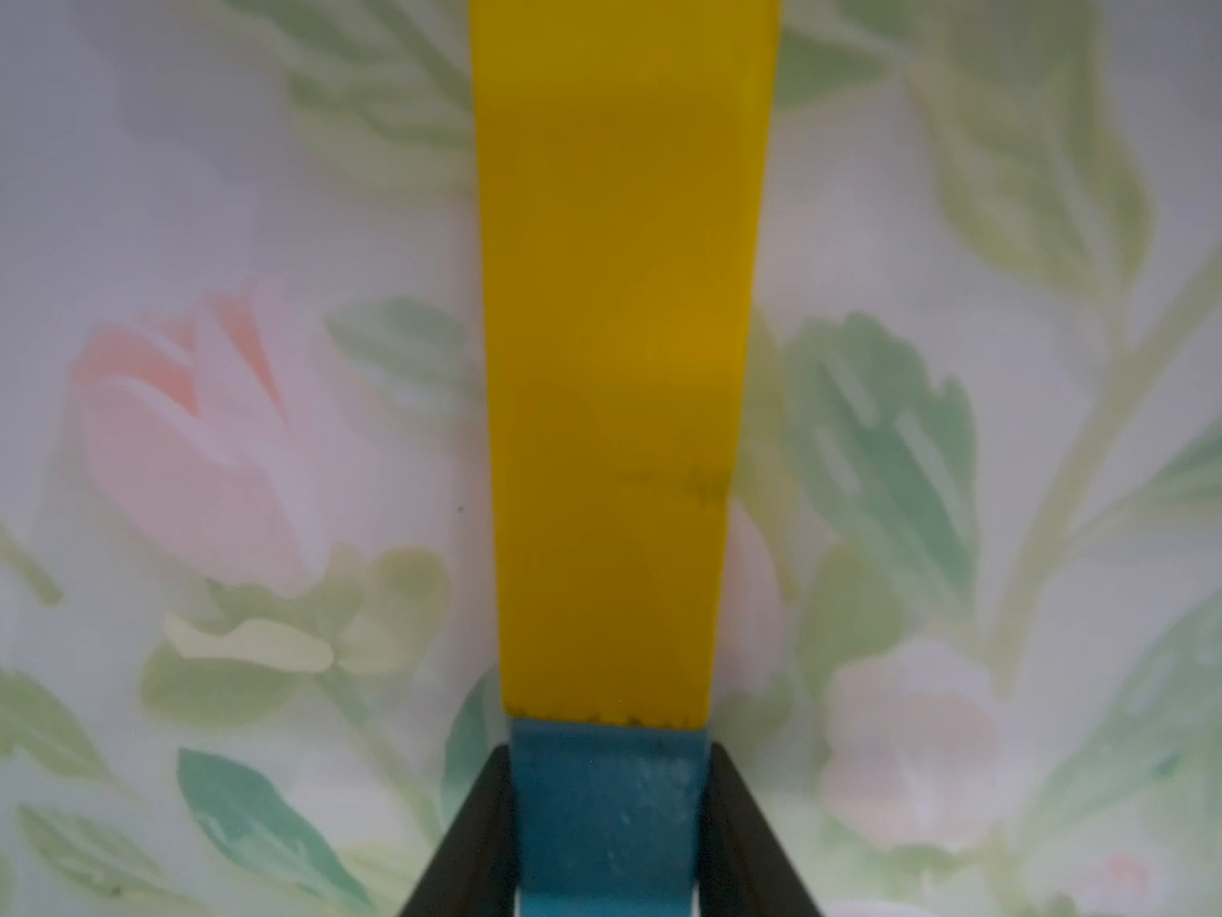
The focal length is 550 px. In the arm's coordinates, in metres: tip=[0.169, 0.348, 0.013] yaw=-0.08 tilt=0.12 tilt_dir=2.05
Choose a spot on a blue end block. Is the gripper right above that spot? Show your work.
Blue end block: pixel (605, 795)
Going straight down, the gripper lands at: (612, 752)
Gap right in the picture ≈ -0.001 m
Gap up in the picture ≈ 0.007 m, ignoring height (the point only appears below the landing spot because of the viewpoint)
Picture right, in the arm's axes = (cos(yaw), sin(yaw)) = (cos(-0.08), sin(-0.08)) = (0.997, -0.080)
Picture up, in the arm's axes = (-sin(yaw), cos(yaw)) = (0.080, 0.997)
Move = gap right × picture right + gap up × picture up = -0.001 × (0.997, -0.080) + 0.007 × (0.080, 0.997) = (0.000, 0.007) m
Goal = tip + move = (0.169, 0.348) + (0.000, 0.007) = (0.169, 0.355) m
Distance to move = √(0.000² + 0.007²) = 0.007 m
Lined up (within 0.02 m)? 0.007 < 0.02, so yes
